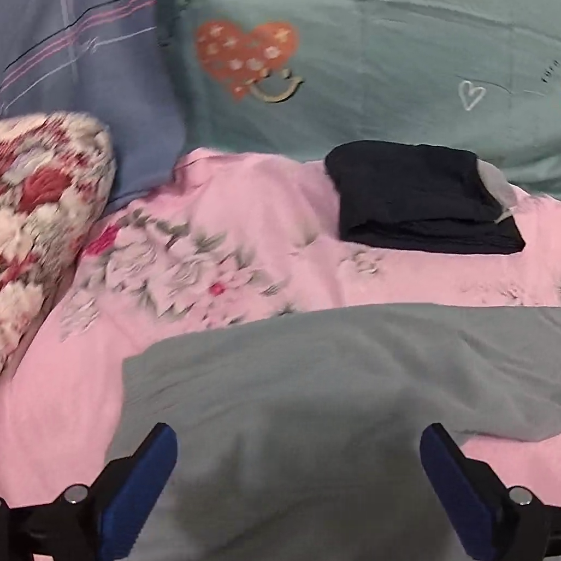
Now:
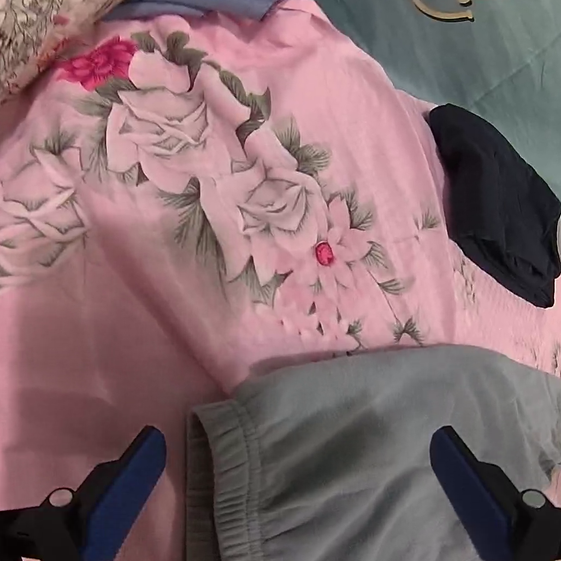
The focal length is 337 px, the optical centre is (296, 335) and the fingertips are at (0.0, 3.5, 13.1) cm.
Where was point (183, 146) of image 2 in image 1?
[143, 266]
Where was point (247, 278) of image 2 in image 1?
[170, 313]
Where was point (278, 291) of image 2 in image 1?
[187, 314]
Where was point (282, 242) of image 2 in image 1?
[190, 291]
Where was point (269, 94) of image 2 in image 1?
[190, 220]
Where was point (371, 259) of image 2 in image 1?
[255, 280]
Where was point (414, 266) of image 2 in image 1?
[290, 272]
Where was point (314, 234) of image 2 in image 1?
[208, 281]
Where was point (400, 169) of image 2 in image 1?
[284, 216]
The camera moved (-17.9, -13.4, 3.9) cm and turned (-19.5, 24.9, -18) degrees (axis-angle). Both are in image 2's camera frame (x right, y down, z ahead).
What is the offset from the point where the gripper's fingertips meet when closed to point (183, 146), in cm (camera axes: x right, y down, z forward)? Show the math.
Same point in image 1: (143, 266)
Lens distortion: too large to triangulate
Estimated depth ~ 15.2 cm
Right of the camera ~ -6.0 cm
Down from the camera ~ -10.1 cm
Offset = (right, down, depth) - fingertips = (-6.0, -10.1, 15.2) - (0.0, 3.5, 13.1) = (-6.0, -13.6, 2.1) cm
If I closed now, would that point be between the fingertips? no
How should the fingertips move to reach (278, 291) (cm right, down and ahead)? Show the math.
Same point in image 1: (187, 314)
Lens distortion: small
With the camera's turn undone = (187, 314) rotated by (19.5, -24.9, 18) degrees = (-2, 85)
Disparity in x = -2 - 278 = -280 px
Pixels from centre = -2 - 296 = -298 px
Depth = (focal length * move right - pixels from centre * move ahead) / disparity = (337 * (-17.9) - (-298) * 3.9) / (-280) = (-6032.3 - (-1162.2)) / (-280) = -4870.1 / (-280) = 17.4 cm
Right of the camera = (x - centre x) * depth / focal length = (278 - 296) * 17.4 / 337 = -0.9 cm
Down from the camera = (y - centre y) * depth / focal length = (291 - 335) * 17.4 / 337 = -2.3 cm
Offset = (right, down, depth) - fingertips = (-0.9, -2.3, 17.4) - (0.0, 3.5, 13.1) = (-0.9, -5.8, 4.3) cm
If I closed now, would that point be between the fingertips? no
